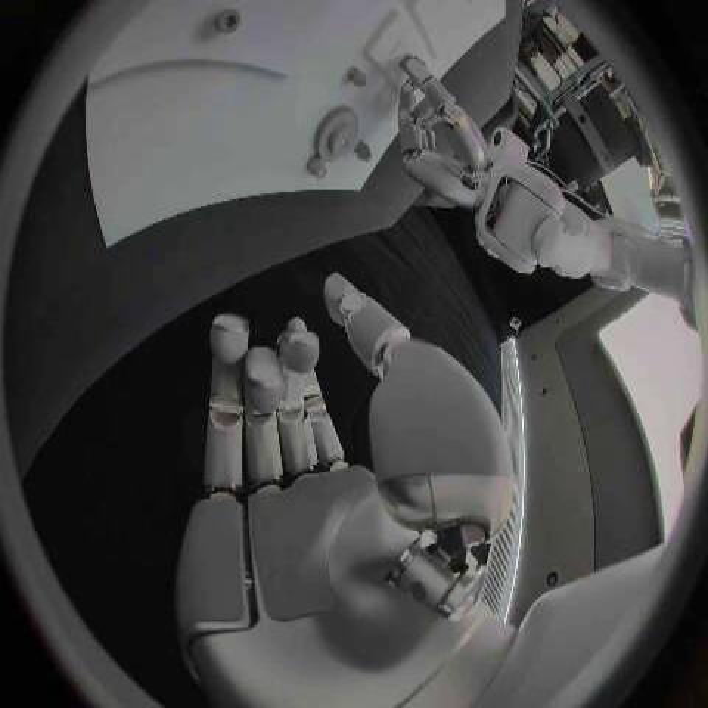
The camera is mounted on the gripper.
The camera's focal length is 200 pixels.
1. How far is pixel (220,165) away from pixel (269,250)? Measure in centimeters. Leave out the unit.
18.0
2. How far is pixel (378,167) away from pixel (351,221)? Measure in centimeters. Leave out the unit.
14.9
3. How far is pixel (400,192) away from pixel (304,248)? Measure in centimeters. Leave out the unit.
34.2
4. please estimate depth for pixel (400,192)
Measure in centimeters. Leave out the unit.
50.9
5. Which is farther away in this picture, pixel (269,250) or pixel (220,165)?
pixel (269,250)
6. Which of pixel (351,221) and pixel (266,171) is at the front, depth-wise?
pixel (266,171)
